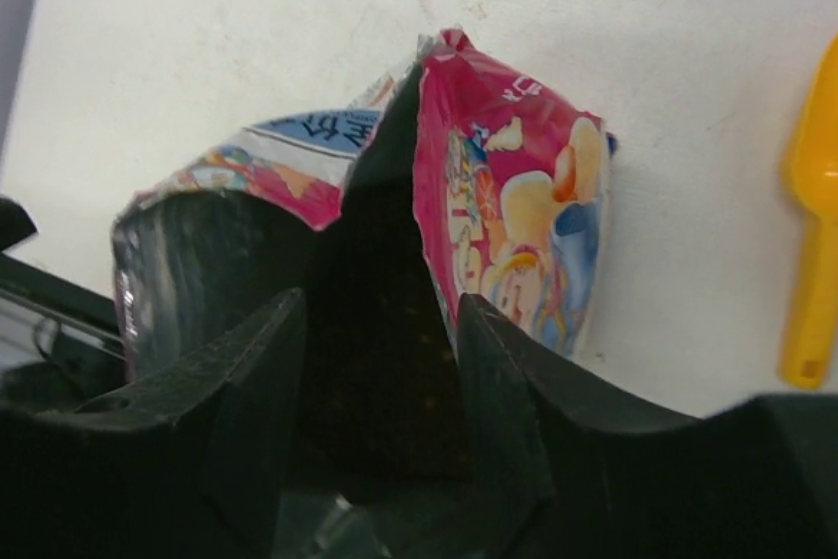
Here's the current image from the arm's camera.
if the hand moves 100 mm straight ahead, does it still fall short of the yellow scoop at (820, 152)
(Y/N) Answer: Y.
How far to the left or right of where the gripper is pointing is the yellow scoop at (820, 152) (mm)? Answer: Right by 274 mm.
